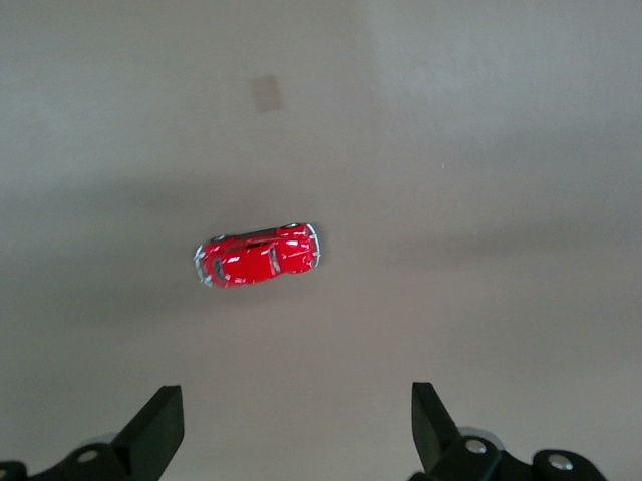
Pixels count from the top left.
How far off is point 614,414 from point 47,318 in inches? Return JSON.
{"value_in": 26.0}
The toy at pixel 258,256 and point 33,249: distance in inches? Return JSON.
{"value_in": 8.4}
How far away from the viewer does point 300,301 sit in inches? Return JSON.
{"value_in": 15.9}
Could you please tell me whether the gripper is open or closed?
The gripper is open.
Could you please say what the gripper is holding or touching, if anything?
Nothing at all
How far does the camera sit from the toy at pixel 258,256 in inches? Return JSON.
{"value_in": 14.1}
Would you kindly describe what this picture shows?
A shiny red toy car lies on a plain greyish surface, with two black gripper fingers visible at the bottom edge of the view.
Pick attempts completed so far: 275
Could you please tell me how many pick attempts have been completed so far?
So far, 275 pick attempts have been completed.
